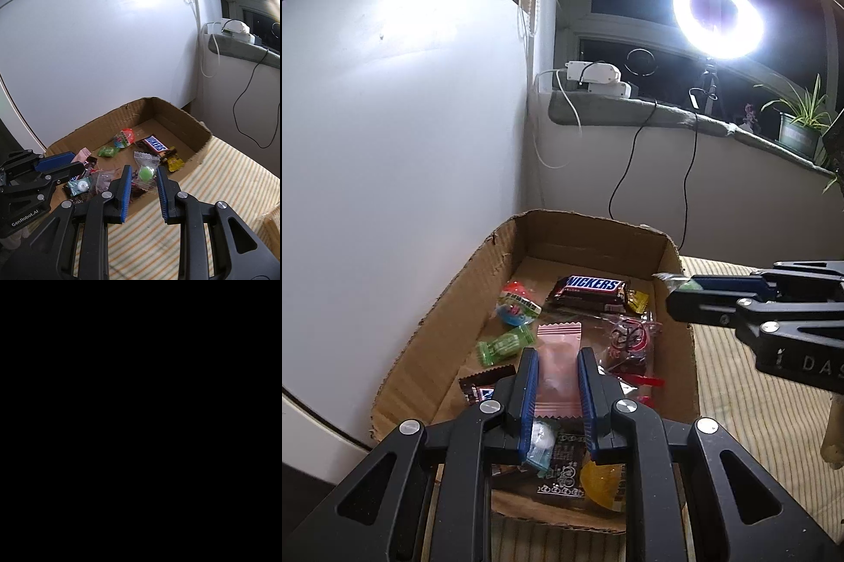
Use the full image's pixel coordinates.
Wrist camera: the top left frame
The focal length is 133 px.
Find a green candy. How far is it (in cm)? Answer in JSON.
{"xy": [146, 173], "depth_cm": 12.8}
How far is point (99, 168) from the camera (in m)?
0.23
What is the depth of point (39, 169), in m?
0.12
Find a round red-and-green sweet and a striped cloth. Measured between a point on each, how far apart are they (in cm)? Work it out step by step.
Round red-and-green sweet: pixel (124, 137), depth: about 25.3 cm
Striped cloth: pixel (227, 176), depth: about 18.3 cm
Offset across the image: about 19.0 cm
Depth offset = 25.3 - 18.3 = 7.0 cm
Distance = sqrt(offset across the image^2 + depth offset^2) = sqrt(19.0^2 + 7.0^2) = 20.2 cm
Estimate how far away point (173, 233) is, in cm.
14.2
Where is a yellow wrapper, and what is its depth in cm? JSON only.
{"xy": [175, 162], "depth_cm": 20.5}
